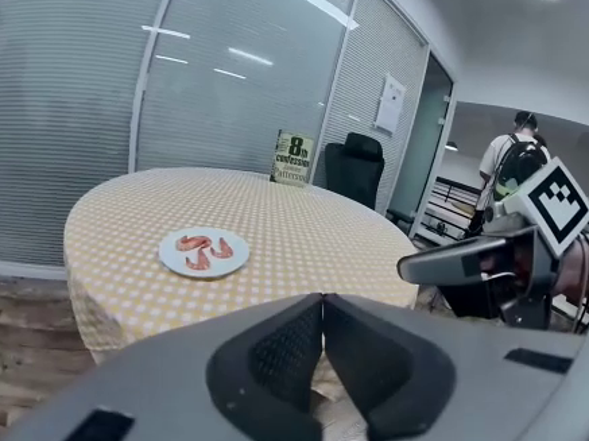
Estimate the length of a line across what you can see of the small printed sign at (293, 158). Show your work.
Actual size: about 16.6 cm
Edges: (275, 155), (310, 161)
Size in the image = sqrt((310 - 275)^2 + (161 - 155)^2) = 36 px
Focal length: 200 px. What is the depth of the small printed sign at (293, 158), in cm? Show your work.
Distance from the camera = focal length * actual size / size in the image = 200 * 16.6 / 36 = 92.2 cm
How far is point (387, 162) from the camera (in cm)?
191.3
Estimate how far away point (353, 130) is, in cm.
153.6
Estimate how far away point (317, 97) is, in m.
1.264
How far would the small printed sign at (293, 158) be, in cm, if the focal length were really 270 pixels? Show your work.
Distance from the camera = focal length * actual size / size in the image = 270 * 16.6 / 36 = 124.5 cm
